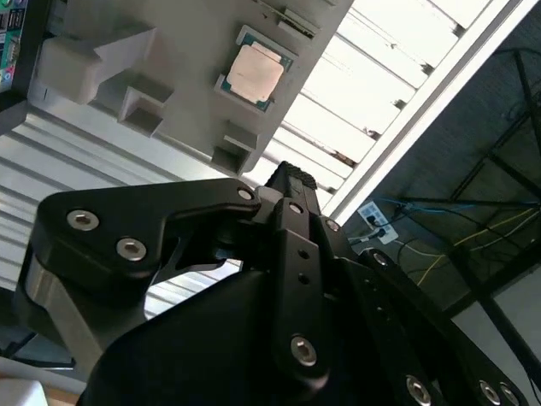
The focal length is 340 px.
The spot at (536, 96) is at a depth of 44.7 inches.
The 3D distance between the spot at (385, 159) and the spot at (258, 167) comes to 5.6 inches.
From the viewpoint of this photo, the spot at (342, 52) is 12.5 inches away.
